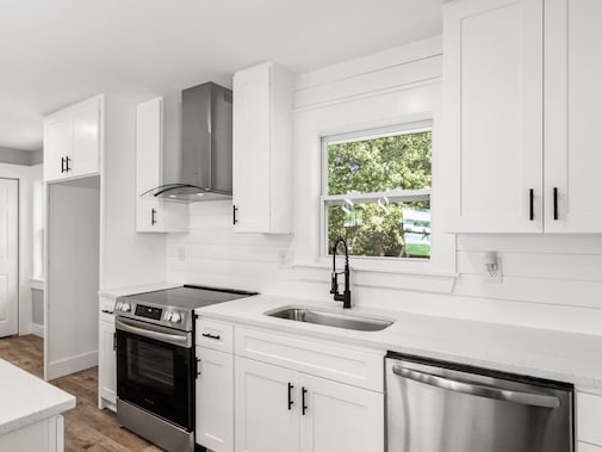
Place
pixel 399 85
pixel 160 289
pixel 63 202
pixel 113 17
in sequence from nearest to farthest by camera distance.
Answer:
pixel 113 17, pixel 399 85, pixel 160 289, pixel 63 202

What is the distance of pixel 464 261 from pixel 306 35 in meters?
1.53

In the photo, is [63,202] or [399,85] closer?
[399,85]

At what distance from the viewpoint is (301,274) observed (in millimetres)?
2736

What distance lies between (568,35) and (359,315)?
160 centimetres

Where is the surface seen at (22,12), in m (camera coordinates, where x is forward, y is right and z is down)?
(1.94, -1.41, -1.08)

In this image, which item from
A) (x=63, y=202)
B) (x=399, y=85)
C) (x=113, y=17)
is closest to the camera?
(x=113, y=17)

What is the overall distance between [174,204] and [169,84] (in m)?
0.96

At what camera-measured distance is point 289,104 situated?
2755mm

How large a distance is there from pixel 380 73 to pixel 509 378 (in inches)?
71.6

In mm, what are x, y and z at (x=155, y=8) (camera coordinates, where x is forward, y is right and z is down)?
(1956, -726, -1079)

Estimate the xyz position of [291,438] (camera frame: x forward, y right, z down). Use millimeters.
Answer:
(1990, -50, 1072)

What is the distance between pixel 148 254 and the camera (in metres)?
3.48

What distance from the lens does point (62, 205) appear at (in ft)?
12.4

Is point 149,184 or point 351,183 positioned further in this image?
point 149,184

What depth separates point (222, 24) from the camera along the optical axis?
212 centimetres

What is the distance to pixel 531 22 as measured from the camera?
5.69ft

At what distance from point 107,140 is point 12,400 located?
8.12 feet

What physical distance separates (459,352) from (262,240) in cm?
169

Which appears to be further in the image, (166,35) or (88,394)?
(88,394)

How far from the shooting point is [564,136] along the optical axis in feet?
5.51

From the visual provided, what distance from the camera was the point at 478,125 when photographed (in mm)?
1856

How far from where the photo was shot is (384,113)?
8.09 feet
